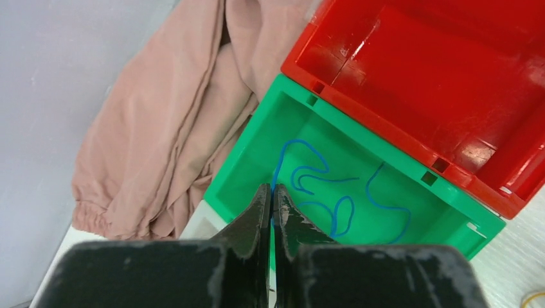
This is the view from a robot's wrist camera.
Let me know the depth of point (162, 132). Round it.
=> 27 cm, roughly.
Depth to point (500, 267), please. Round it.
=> Approximately 20 cm.
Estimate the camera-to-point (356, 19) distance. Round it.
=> The depth is 22 cm.
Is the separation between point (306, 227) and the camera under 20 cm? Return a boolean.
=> true
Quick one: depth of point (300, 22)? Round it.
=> 21 cm from the camera.
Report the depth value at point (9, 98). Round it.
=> I'd say 31 cm.
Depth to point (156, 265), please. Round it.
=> It's 3 cm away.
